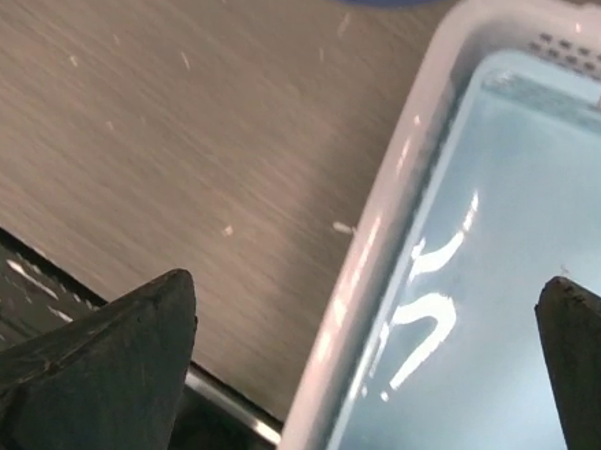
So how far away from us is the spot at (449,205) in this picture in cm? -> 40.6cm.
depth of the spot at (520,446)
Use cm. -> 42.6cm.
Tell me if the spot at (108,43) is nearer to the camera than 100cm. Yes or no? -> Yes.
